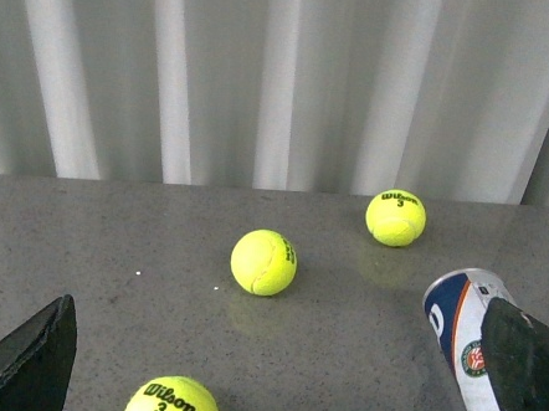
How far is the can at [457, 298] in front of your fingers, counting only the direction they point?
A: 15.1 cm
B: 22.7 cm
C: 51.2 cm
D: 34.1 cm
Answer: B
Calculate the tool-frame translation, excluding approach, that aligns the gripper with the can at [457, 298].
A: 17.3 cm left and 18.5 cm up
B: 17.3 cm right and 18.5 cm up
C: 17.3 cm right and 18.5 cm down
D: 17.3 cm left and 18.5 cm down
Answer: C
